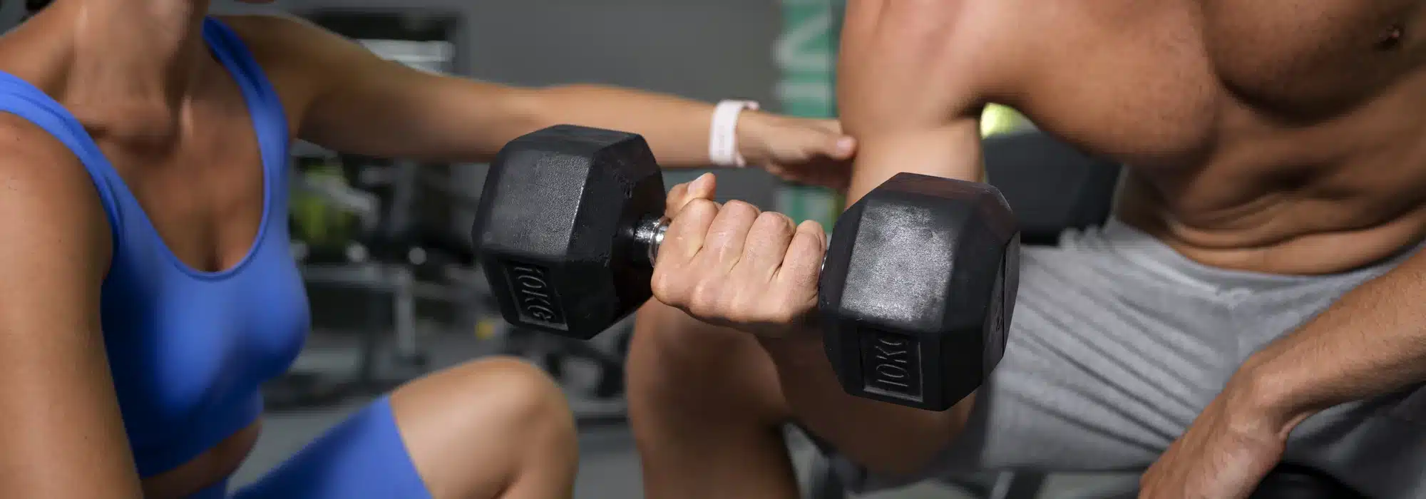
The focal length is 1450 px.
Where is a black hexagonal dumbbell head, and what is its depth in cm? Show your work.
Position in the image: (918, 291)
Endpoints: (887, 399), (952, 179)
Span in pixels = √((952 - 887)² + (399 - 179)²) = 229 px
Physical span ≈ 11.3 cm
Distance from the camera = focal length · physical span / span in pixels = 1450 · 11.3 / 229 = 71.6 cm
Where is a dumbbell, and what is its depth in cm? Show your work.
Position in the image: (867, 284)
Endpoints: (478, 211), (1012, 305)
Span in pixels = √((1012 - 478)² + (305 - 211)²) = 542 px
Physical span ≈ 27.5 cm
Distance from the camera = focal length · physical span / span in pixels = 1450 · 27.5 / 542 = 73.6 cm
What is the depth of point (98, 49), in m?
0.843
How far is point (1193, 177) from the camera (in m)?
0.997
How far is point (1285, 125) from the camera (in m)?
0.949
